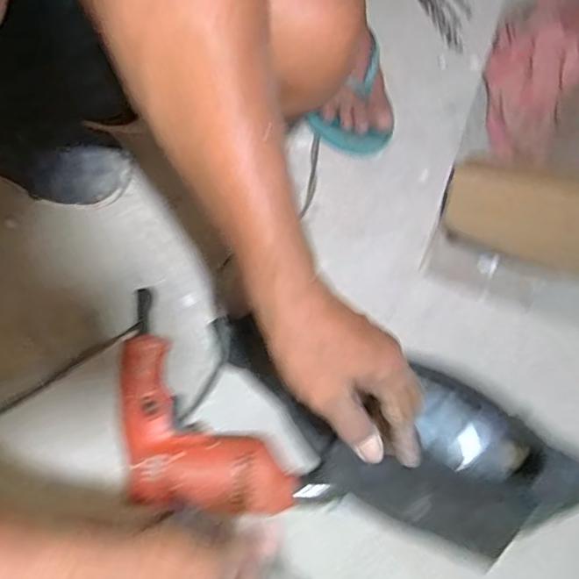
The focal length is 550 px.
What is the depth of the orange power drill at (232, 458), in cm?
56.5
